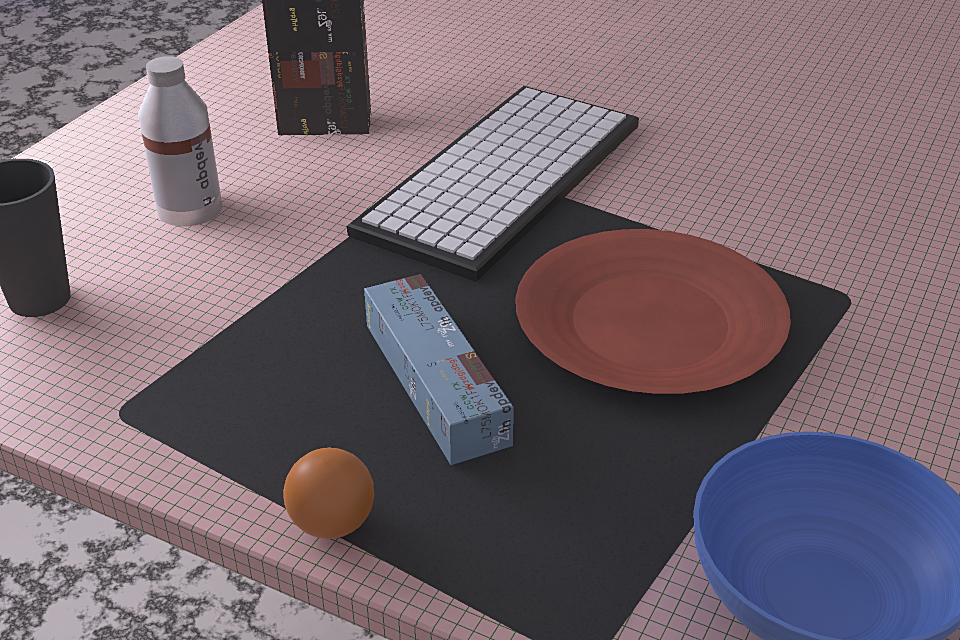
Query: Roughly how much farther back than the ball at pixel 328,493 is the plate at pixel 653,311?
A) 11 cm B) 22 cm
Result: B
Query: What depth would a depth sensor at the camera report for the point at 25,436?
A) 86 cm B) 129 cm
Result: A
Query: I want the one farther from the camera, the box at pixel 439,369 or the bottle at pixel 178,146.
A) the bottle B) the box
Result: A
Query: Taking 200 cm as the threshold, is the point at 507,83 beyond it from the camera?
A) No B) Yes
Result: A
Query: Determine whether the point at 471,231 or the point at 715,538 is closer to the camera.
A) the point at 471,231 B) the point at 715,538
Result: B
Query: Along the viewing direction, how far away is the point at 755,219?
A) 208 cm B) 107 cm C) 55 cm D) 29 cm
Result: B
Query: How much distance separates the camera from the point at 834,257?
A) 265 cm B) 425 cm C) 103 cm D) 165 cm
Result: C
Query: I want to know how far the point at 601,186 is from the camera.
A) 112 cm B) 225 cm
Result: A
